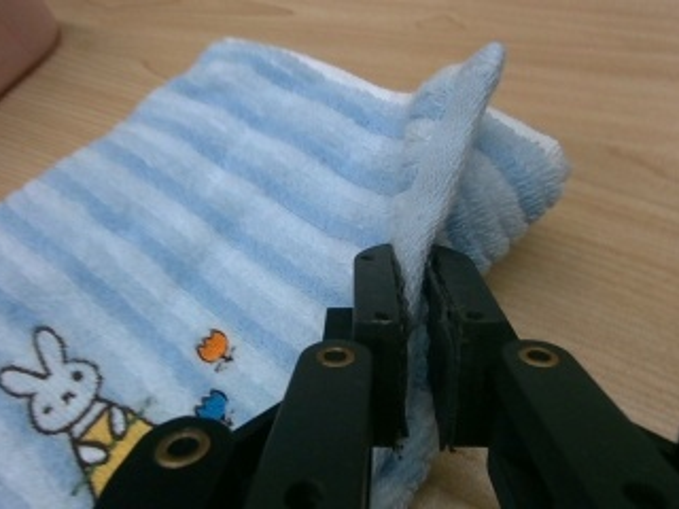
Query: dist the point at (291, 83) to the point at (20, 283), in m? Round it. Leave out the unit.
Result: 0.10
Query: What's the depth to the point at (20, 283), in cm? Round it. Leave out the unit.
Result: 14
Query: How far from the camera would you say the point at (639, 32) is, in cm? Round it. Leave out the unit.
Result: 17
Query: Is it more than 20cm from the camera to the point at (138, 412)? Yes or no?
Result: No
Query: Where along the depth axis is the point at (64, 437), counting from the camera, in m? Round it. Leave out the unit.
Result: 0.12
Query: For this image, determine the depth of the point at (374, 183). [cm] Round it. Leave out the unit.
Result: 13
